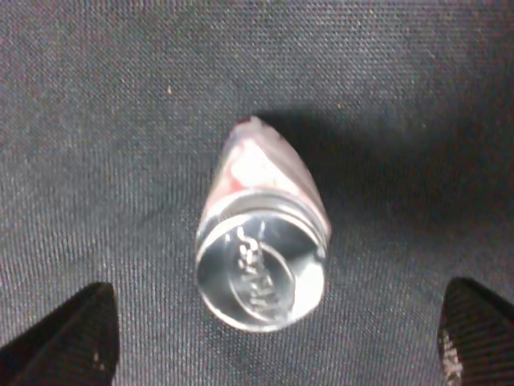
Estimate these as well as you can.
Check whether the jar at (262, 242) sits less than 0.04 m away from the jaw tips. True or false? true
